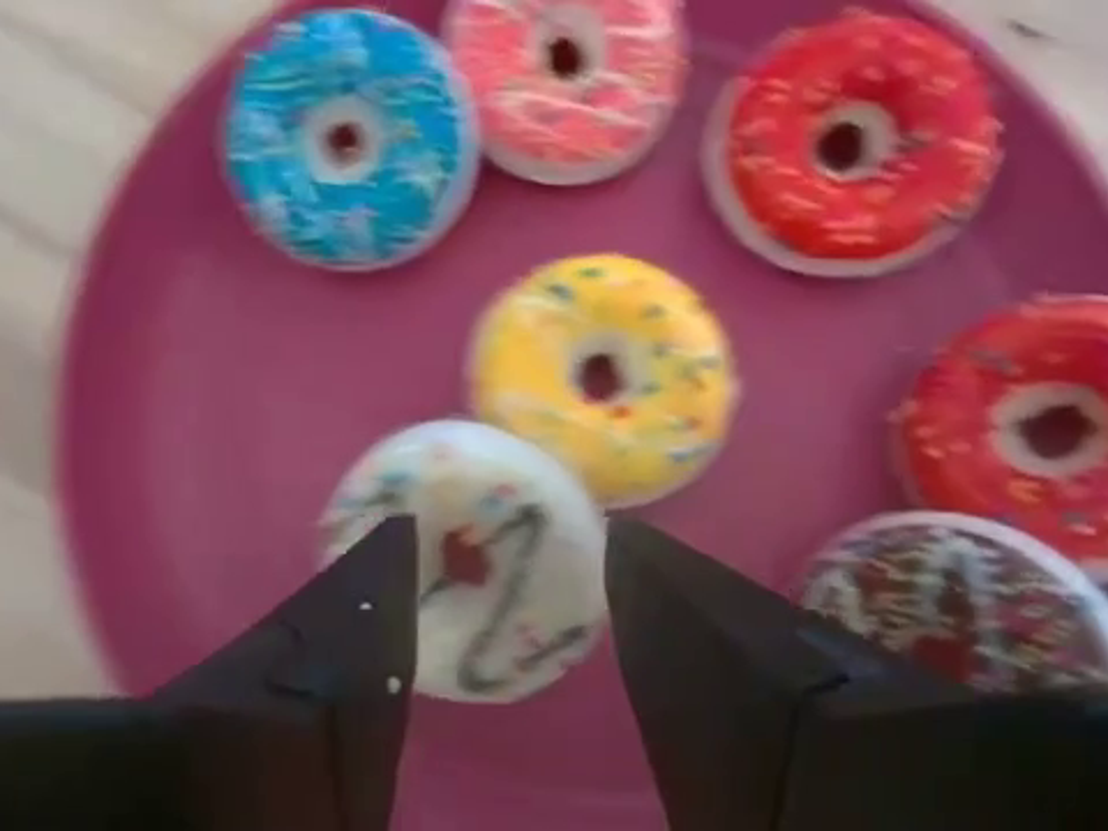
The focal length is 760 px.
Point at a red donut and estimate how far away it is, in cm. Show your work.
Location: (1044, 418)
Opposite edges: (1043, 298), (1043, 541)
Size in pixels = 541 − 298 = 243 px
True size ≈ 4.2 cm
Distance from the camera = focal length × true size / size in pixels = 760 × 4.2 / 243 = 13.1 cm
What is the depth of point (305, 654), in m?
0.07
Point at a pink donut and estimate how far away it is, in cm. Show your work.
Location: (573, 65)
Opposite edges: (474, 92), (679, 92)
Size in pixels = 679 − 474 = 205 px
True size ≈ 4.0 cm
Distance from the camera = focal length × true size / size in pixels = 760 × 4.0 / 205 = 14.8 cm
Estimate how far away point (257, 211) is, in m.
0.14
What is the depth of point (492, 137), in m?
0.15
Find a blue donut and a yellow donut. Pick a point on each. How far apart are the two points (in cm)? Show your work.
Blue donut: at (352, 118), depth ≈ 14.1 cm
Yellow donut: at (603, 312), depth ≈ 13.5 cm
Offset across the image ≈ 5.9 cm
Depth offset = 14.1 − 13.5 = 0.6 cm
Straight-line distance = √(offset across the image² + depth offset²) = √(5.9² + 0.6²) = 5.9 cm
